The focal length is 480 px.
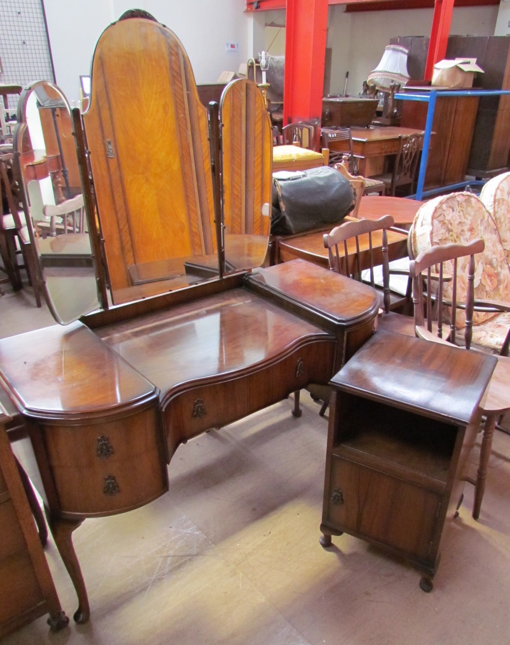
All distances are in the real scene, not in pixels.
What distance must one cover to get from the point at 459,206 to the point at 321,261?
28.0 inches

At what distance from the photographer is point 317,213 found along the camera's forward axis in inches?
98.3

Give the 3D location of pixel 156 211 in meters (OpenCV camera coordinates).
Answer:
(-0.32, -0.37, 1.58)

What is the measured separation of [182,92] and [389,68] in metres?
5.50

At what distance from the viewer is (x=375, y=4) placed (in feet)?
28.0

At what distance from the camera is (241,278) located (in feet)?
6.13

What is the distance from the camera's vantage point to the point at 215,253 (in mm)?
1777

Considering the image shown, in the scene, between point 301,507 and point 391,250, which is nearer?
point 301,507

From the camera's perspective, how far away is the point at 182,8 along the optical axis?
696 cm

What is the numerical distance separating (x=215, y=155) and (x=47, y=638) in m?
1.60

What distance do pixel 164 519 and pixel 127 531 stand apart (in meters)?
0.14

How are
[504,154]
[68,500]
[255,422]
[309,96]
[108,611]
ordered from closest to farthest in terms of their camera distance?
[68,500]
[108,611]
[255,422]
[309,96]
[504,154]

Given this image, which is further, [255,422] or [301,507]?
[255,422]

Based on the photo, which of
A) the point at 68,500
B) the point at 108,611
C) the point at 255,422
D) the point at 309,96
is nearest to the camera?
the point at 68,500

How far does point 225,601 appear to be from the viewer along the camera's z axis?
5.00 ft

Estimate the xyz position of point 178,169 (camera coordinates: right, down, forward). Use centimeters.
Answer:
(-26, -51, 159)

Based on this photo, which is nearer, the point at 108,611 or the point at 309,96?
the point at 108,611

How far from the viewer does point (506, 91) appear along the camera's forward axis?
600 centimetres

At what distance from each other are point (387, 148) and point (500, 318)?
3.41 metres

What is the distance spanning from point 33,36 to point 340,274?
575cm

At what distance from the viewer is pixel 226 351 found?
146 centimetres

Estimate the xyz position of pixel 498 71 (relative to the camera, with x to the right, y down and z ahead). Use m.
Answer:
(3.23, -3.33, 6.34)

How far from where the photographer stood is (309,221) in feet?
8.21
